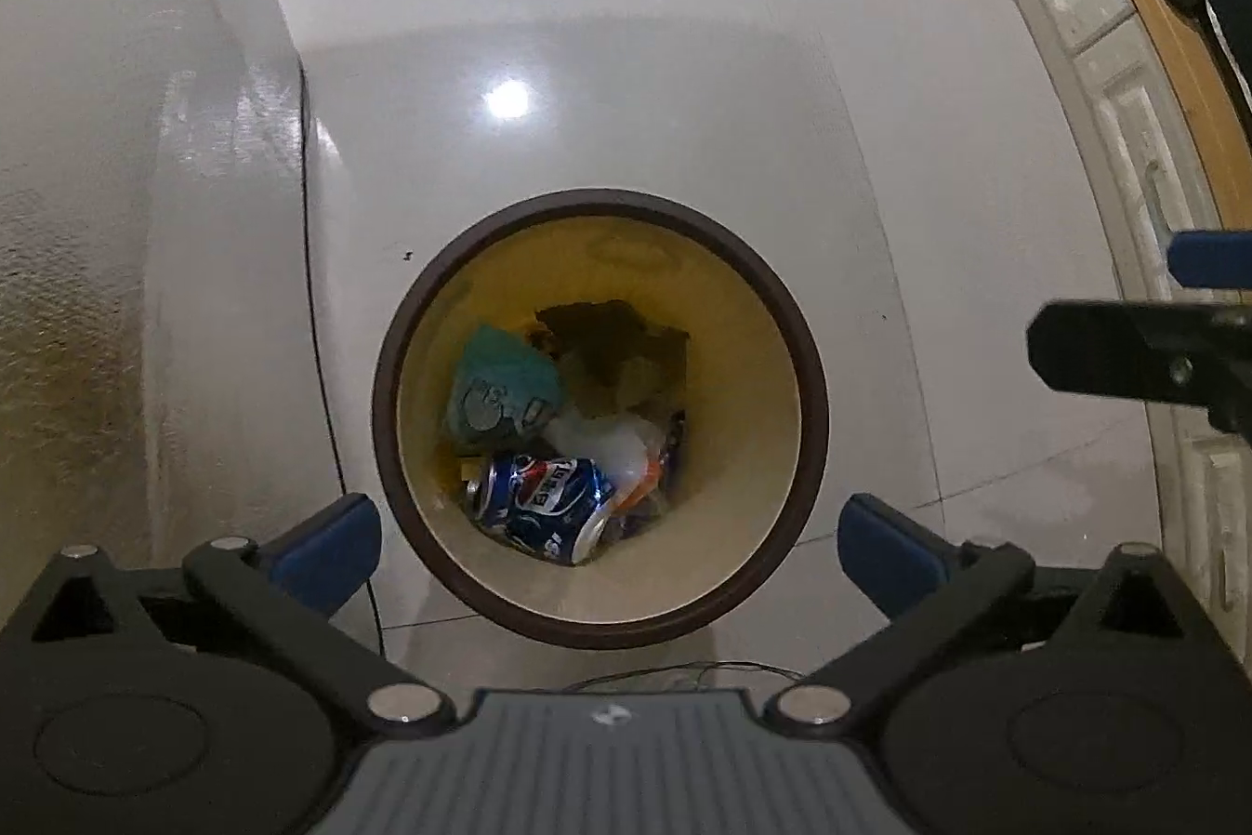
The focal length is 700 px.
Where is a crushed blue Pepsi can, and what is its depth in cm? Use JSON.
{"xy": [546, 506], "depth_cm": 50.7}
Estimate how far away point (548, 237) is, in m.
0.397
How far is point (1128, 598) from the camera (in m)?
0.072
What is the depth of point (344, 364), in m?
0.576
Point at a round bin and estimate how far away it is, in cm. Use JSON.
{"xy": [582, 245], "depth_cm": 42.0}
